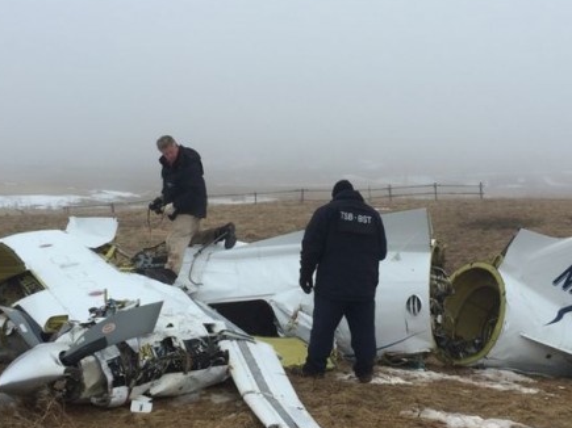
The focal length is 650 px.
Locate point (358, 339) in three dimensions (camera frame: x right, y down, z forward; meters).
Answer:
(0.73, 1.26, 6.48)

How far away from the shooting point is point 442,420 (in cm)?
511

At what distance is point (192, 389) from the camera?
5516mm

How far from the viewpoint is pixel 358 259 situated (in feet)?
20.9

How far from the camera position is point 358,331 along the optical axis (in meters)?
6.49

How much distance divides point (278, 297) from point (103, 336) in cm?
319

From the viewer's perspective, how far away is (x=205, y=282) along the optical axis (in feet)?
27.3

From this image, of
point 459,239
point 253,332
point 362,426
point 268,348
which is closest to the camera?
point 362,426

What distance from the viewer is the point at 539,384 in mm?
7049

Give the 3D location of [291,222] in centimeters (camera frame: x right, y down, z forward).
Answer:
(19, 30, 2199)

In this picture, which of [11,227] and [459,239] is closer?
[459,239]

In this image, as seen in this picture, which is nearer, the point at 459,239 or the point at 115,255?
the point at 115,255

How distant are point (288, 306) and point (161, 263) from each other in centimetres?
207

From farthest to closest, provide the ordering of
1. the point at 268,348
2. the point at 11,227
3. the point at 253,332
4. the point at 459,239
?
1. the point at 11,227
2. the point at 459,239
3. the point at 253,332
4. the point at 268,348

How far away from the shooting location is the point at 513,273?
7.71 metres

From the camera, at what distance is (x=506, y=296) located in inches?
293

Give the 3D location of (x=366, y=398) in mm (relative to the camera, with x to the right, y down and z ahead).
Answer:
(712, 1638, 5692)

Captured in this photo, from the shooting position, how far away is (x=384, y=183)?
78931 mm

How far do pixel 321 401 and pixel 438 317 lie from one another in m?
2.80

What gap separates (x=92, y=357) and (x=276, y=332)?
320 centimetres

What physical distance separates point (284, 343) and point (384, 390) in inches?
62.6

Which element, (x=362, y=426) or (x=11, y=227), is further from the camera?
(x=11, y=227)

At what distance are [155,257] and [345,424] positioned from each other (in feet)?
15.7
